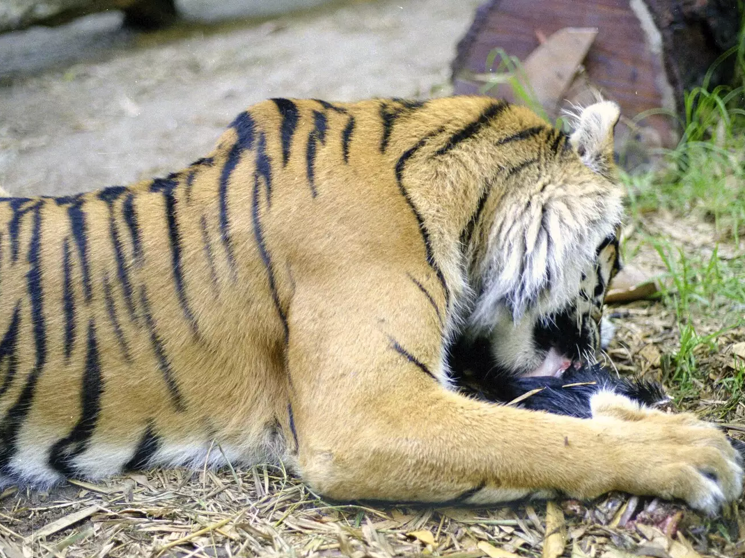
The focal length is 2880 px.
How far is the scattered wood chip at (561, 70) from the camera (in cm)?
403.2
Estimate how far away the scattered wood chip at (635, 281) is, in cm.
372.2
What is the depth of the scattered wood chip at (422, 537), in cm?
323.4
